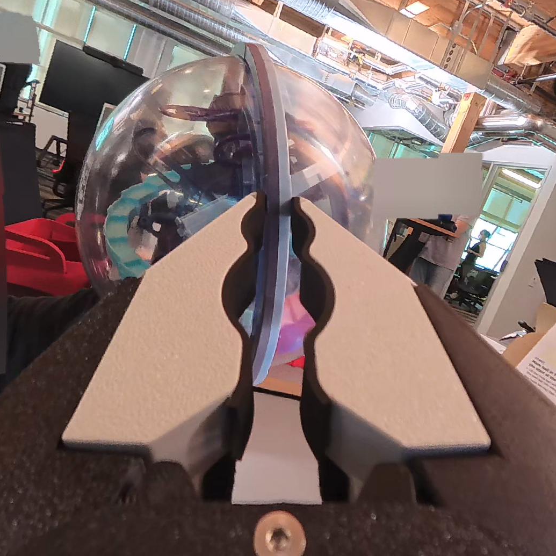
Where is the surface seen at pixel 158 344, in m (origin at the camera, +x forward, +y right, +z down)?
(0.081, -0.022, 0.012)

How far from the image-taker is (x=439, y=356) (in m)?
0.079

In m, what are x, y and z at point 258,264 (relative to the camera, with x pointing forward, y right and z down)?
(0.141, -0.006, -0.005)

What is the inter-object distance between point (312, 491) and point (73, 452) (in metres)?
0.728

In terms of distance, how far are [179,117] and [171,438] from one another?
0.408 feet

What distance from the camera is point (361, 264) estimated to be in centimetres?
10.0

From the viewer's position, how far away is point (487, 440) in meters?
0.066

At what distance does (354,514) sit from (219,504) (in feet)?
0.054

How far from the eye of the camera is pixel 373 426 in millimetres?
68

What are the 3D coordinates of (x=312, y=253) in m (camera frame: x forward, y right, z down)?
(0.103, 0.008, -0.006)

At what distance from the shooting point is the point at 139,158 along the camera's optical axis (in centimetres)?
15.9

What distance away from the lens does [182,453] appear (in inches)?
2.72

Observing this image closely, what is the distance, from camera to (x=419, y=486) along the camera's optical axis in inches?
2.49

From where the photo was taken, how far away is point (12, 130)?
1275 millimetres

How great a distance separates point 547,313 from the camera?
7.128 ft
